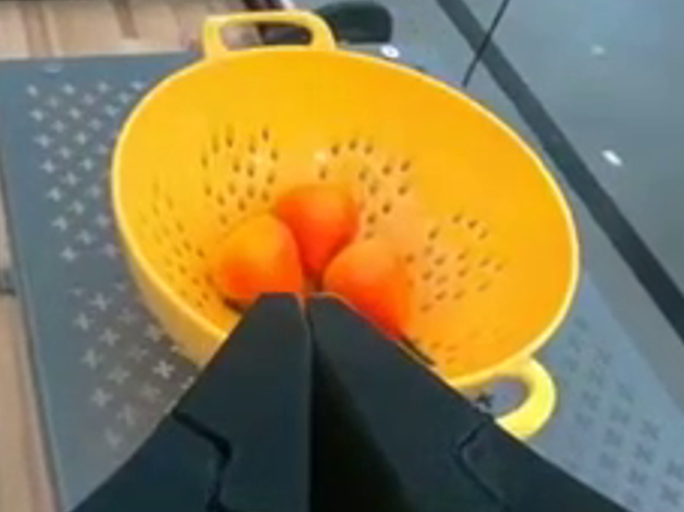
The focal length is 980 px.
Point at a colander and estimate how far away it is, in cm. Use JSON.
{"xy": [266, 118], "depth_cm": 37.9}
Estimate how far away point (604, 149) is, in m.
2.14
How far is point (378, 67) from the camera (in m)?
0.37
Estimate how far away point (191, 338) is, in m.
0.29
